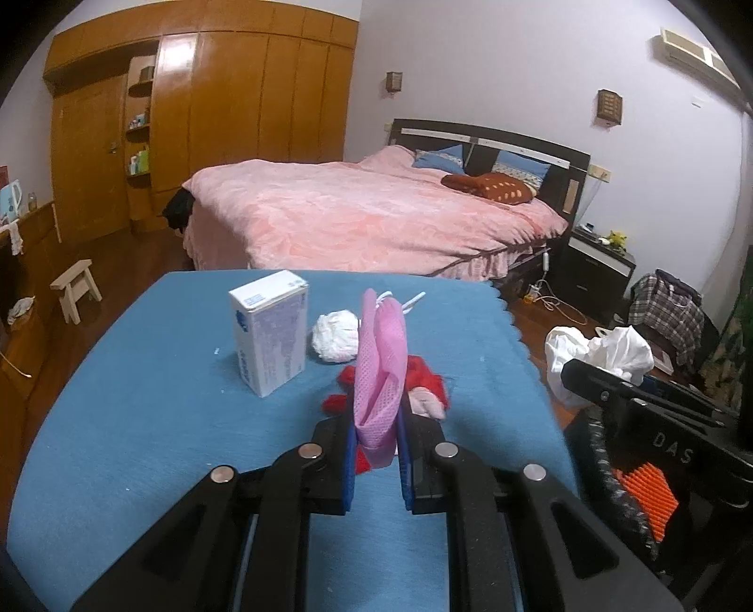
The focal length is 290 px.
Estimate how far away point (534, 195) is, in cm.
156.2
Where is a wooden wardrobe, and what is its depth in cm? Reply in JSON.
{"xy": [212, 118], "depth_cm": 191.2}
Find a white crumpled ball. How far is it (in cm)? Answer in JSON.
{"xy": [334, 337], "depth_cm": 28.0}
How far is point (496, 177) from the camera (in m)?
1.497
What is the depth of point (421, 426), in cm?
9.3
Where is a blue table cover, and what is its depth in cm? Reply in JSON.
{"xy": [141, 400], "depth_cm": 20.7}
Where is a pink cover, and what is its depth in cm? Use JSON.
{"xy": [367, 217], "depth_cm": 68.8}
